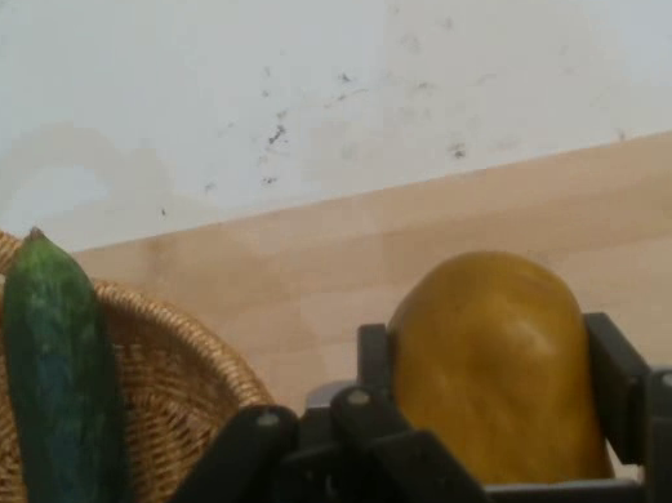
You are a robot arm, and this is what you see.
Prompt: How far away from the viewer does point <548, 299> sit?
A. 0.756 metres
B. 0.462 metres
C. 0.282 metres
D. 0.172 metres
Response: D

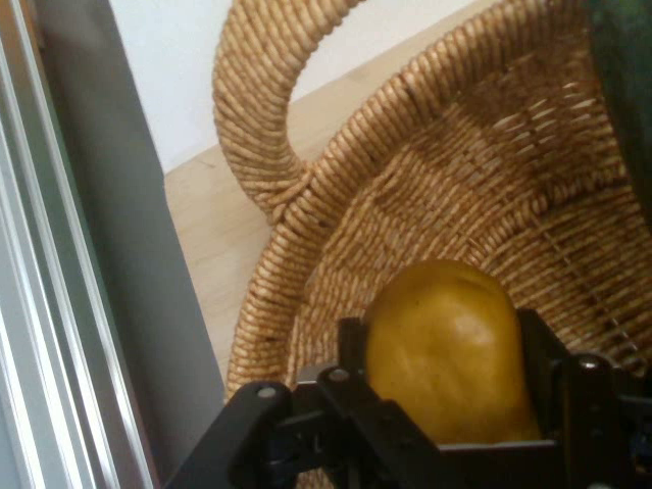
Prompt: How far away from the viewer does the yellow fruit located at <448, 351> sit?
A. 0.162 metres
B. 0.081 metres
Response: A

